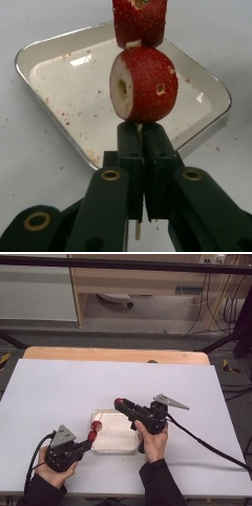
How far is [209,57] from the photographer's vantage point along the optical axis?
27.5 cm

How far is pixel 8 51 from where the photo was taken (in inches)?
8.33

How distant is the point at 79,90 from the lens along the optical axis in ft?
0.641

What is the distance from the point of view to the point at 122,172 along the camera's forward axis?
0.071 metres

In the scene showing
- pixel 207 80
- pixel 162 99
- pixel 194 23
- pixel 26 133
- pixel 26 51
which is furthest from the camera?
pixel 194 23

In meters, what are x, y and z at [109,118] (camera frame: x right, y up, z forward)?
(-0.013, 0.006, 0.184)

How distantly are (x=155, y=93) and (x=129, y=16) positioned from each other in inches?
1.14

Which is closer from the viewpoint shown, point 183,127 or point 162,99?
point 162,99

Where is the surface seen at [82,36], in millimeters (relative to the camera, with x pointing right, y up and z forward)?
(-44, 89, 225)

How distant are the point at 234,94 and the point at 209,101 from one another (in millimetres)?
40

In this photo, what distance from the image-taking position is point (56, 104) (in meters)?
0.182

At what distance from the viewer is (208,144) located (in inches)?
7.63

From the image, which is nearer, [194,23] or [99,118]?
[99,118]

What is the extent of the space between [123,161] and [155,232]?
8.8 cm

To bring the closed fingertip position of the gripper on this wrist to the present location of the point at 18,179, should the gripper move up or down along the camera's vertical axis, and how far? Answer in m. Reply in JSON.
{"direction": "down", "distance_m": 0.027}

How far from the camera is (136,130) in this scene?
87 mm

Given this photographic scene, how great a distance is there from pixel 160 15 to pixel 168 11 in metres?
0.282

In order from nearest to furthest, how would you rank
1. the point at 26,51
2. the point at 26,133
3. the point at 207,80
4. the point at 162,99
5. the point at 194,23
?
the point at 162,99 < the point at 26,133 < the point at 26,51 < the point at 207,80 < the point at 194,23

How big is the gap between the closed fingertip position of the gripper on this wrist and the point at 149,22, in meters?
0.056

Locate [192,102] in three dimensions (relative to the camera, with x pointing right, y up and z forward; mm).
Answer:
(62, 22, 216)

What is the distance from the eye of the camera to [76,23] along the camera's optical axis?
26.1 centimetres

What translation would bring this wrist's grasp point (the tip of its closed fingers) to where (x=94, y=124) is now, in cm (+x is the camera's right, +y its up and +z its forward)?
(-2.8, 0.9, 6.4)

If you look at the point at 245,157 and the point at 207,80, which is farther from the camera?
the point at 207,80

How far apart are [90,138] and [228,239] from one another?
133 millimetres

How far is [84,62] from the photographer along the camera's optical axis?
219mm

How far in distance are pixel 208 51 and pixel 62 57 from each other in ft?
0.576

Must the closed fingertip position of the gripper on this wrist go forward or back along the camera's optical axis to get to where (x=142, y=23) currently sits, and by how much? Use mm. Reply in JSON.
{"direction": "back", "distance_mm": 35}
